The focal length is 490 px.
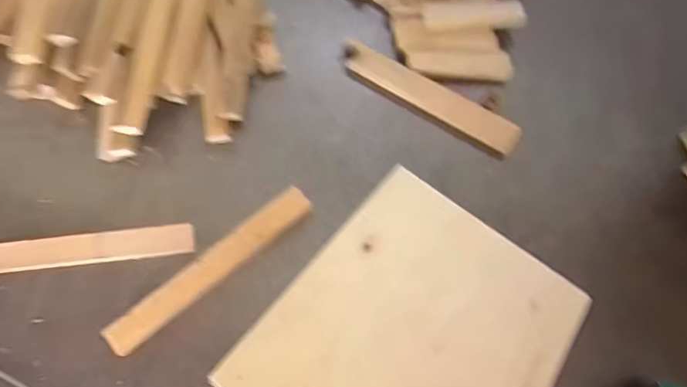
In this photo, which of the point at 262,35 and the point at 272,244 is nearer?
the point at 272,244

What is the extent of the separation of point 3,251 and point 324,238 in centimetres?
40.1

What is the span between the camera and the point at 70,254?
23.52 inches

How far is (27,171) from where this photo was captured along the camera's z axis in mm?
663

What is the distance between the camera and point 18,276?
0.595m

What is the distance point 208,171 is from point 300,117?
0.149 metres

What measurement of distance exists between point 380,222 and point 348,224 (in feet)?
0.130

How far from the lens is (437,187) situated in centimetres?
68.9

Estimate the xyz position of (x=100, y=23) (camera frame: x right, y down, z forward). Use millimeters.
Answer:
(-343, -240, 679)

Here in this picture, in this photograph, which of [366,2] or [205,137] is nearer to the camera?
[205,137]

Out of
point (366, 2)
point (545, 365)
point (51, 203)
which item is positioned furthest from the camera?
point (366, 2)

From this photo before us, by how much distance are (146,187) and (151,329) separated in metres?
0.190

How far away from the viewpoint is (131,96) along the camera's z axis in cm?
63.9

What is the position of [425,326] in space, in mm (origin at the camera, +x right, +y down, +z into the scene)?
(91, 148, 549)

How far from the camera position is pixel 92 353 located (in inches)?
22.49

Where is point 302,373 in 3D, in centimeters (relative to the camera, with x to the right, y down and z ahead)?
(-4.2, 18.3, 49.8)

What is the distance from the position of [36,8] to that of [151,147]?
10.49 inches

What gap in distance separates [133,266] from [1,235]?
197 millimetres

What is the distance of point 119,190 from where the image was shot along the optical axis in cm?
64.0

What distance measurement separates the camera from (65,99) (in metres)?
0.676

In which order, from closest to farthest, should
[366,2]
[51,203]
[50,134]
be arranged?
[51,203] < [50,134] < [366,2]

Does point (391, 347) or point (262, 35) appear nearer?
point (391, 347)

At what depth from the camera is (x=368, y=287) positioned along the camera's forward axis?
0.560 metres
